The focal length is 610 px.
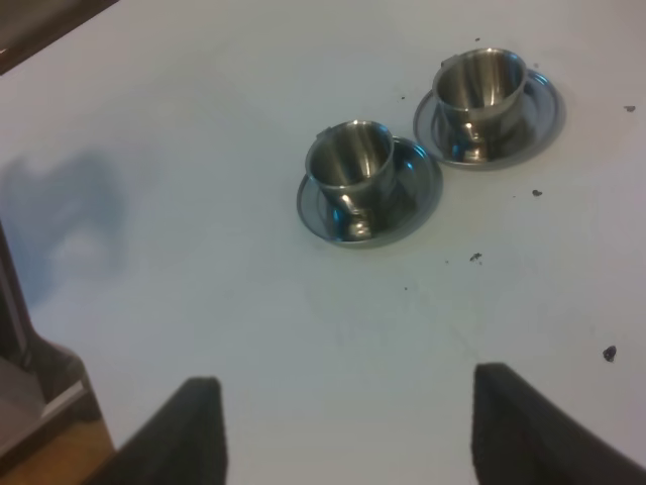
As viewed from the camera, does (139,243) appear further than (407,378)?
Yes

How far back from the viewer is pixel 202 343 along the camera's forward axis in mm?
387

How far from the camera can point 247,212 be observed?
1.451ft

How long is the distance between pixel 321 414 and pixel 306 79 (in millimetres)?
290

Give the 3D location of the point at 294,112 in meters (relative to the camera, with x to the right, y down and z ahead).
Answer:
(-0.025, -0.105, 0.492)

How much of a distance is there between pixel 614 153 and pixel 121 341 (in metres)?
0.334

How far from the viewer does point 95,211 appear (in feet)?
1.612

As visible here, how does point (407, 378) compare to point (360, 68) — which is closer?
point (407, 378)

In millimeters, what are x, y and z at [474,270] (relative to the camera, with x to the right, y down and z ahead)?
(87, 16, 360)

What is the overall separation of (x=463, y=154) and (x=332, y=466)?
0.706 feet

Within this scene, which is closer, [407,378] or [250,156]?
[407,378]

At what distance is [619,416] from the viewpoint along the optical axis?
292mm

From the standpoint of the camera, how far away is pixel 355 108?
474 mm

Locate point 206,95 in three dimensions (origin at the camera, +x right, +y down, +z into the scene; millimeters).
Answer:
(-104, -129, 540)

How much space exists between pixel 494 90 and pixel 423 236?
0.376ft

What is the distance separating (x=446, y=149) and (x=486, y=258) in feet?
0.300

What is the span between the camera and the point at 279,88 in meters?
0.516

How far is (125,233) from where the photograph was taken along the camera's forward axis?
46.7cm

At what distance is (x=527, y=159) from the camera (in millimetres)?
397

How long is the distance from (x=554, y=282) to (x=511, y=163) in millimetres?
92

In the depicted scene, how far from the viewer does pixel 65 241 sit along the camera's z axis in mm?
481
